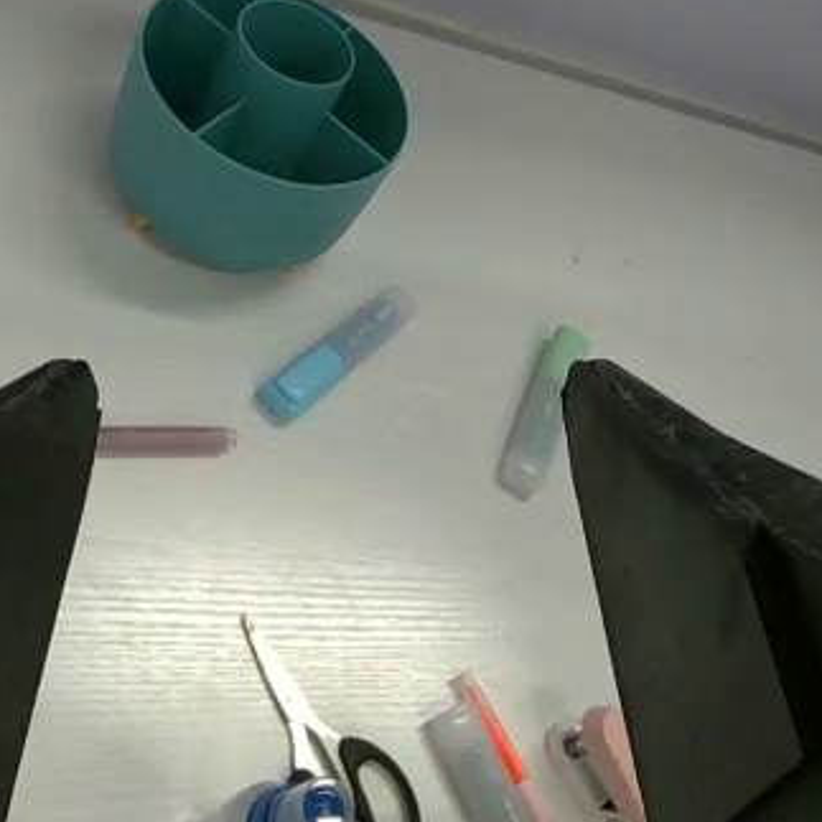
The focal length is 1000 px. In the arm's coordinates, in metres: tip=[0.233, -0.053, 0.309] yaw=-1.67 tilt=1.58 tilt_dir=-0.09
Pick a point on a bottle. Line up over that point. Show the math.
Bottle: at (276, 820)
Going straight down, the gripper lands at: (22, 797)
Error right in the image ≈ 0.065 m
Error up in the image ≈ -0.021 m
Image right, in the arm's axes = (cos(yaw), sin(yaw)) = (cos(-1.67), sin(-1.67)) = (-0.099, -0.995)
Image up, in the arm's axes = (-sin(yaw), cos(yaw)) = (0.995, -0.099)
Move = error right · image right + error up · image up = 0.065 · (-0.099, -0.995) + (-0.021) · (0.995, -0.099) = (-0.027, -0.063) m
Target = tip + move = (0.233, -0.053) + (-0.027, -0.063) = (0.206, -0.116) m
Distance to move = √((-0.027)² + (-0.063)²) = 0.069 m
Lined up to begin with (within 0.02 m)? 0.069 ≥ 0.02, so no
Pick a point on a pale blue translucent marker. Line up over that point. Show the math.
Pale blue translucent marker: at (377, 319)
Going straight down, the gripper lands at: (22, 797)
Error right in the image ≈ 0.144 m
Error up in the image ≈ 0.260 m
Image right, in the arm's axes = (cos(yaw), sin(yaw)) = (cos(-1.67), sin(-1.67)) = (-0.099, -0.995)
Image up, in the arm's axes = (-sin(yaw), cos(yaw)) = (0.995, -0.099)
Move = error right · image right + error up · image up = 0.144 · (-0.099, -0.995) + 0.260 · (0.995, -0.099) = (0.244, -0.169) m
Target = tip + move = (0.233, -0.053) + (0.244, -0.169) = (0.477, -0.222) m
Distance to move = √(0.244² + (-0.169)²) = 0.297 m
Lined up to begin with (within 0.02 m)? 0.297 ≥ 0.02, so no
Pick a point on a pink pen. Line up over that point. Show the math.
Pink pen: at (141, 438)
Going straight down, the gripper lands at: (22, 797)
Error right in the image ≈ 0.022 m
Error up in the image ≈ 0.155 m
Image right, in the arm's axes = (cos(yaw), sin(yaw)) = (cos(-1.67), sin(-1.67)) = (-0.099, -0.995)
Image up, in the arm's axes = (-sin(yaw), cos(yaw)) = (0.995, -0.099)
Move = error right · image right + error up · image up = 0.022 · (-0.099, -0.995) + 0.155 · (0.995, -0.099) = (0.152, -0.037) m
Target = tip + move = (0.233, -0.053) + (0.152, -0.037) = (0.385, -0.090) m
Distance to move = √(0.152² + (-0.037)²) = 0.156 m
Lined up to begin with (within 0.02 m)? 0.156 ≥ 0.02, so no
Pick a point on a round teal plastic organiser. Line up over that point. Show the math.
Round teal plastic organiser: at (260, 125)
Going straight down, the gripper lands at: (22, 797)
Error right in the image ≈ 0.042 m
Error up in the image ≈ 0.292 m
Image right, in the arm's axes = (cos(yaw), sin(yaw)) = (cos(-1.67), sin(-1.67)) = (-0.099, -0.995)
Image up, in the arm's axes = (-sin(yaw), cos(yaw)) = (0.995, -0.099)
Move = error right · image right + error up · image up = 0.042 · (-0.099, -0.995) + 0.292 · (0.995, -0.099) = (0.286, -0.071) m
Target = tip + move = (0.233, -0.053) + (0.286, -0.071) = (0.519, -0.124) m
Distance to move = √(0.286² + (-0.071)²) = 0.295 m
Lined up to begin with (within 0.02 m)? 0.295 ≥ 0.02, so no
